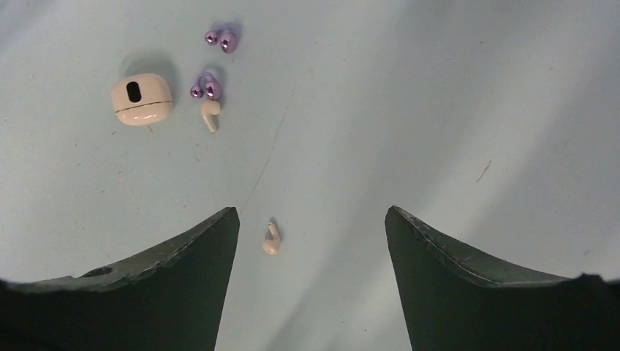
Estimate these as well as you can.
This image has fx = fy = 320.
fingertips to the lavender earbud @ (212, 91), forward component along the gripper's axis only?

17.1 cm

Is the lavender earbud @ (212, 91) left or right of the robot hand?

left

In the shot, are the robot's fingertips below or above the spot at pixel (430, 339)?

above

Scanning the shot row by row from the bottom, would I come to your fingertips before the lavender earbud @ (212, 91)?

yes

